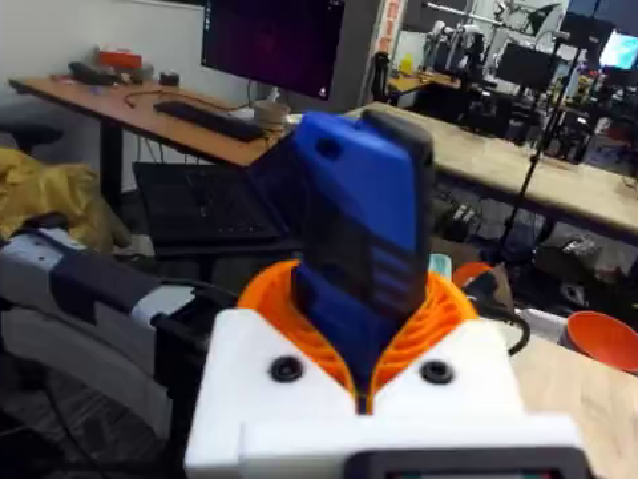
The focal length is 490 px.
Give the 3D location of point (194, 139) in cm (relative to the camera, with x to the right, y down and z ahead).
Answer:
(-41.3, -33.6, 164.9)

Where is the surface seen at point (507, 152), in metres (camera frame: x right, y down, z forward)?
(0.983, -0.456, 2.475)

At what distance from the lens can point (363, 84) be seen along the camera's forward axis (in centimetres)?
297.6

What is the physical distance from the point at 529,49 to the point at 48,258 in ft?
16.049

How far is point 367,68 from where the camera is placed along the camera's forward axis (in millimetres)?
2963

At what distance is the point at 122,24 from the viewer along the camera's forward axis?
2.096 meters

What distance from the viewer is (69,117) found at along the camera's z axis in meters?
2.123

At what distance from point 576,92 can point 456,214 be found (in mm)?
2733

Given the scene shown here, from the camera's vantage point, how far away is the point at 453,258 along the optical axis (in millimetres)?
1134

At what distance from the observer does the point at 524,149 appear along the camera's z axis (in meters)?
2.625

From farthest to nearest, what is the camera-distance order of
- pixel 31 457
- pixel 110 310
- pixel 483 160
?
pixel 483 160 > pixel 31 457 > pixel 110 310

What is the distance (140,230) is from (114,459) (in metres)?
1.149

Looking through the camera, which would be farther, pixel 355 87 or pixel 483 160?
pixel 355 87

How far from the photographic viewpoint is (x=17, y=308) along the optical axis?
0.447m

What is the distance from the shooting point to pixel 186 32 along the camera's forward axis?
7.824 feet

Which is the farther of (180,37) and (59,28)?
(180,37)

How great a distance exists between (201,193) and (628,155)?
5.648 m

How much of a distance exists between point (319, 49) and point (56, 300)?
154.8cm

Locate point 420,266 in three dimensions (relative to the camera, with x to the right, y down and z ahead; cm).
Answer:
(3.5, 0.9, 16.4)

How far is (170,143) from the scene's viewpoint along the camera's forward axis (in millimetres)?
1614

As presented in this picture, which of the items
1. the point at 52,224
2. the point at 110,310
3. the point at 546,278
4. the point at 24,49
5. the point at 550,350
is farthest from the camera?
the point at 546,278

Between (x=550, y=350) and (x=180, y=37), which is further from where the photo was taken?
(x=180, y=37)

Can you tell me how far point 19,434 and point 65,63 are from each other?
53.31 inches
